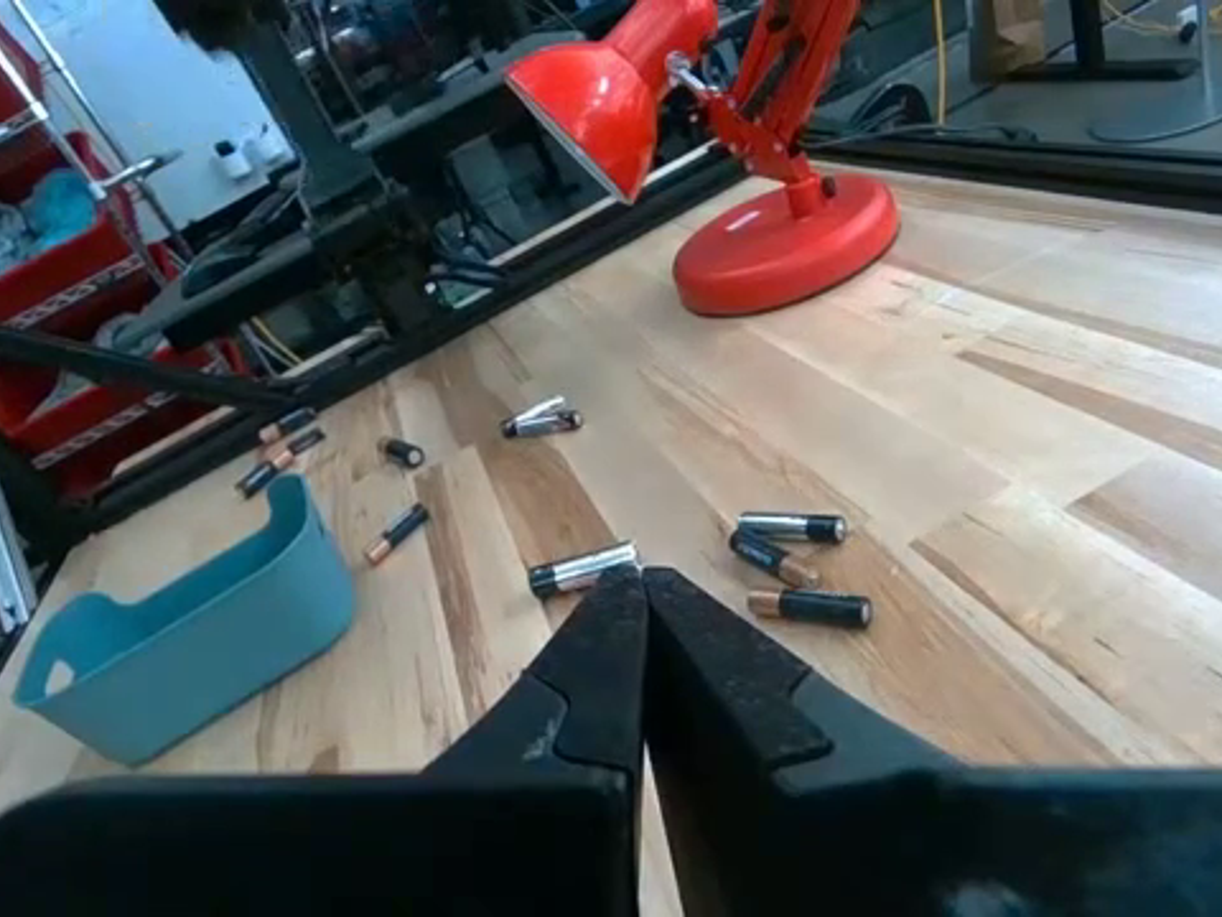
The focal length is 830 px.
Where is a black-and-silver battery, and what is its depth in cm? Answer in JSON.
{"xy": [568, 574], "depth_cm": 36.2}
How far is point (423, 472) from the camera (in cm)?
53.3
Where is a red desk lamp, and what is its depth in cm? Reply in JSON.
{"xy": [790, 243], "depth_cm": 50.2}
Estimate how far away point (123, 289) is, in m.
2.292
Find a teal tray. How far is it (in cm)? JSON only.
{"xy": [174, 653], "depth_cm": 36.1}
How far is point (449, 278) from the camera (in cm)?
76.7
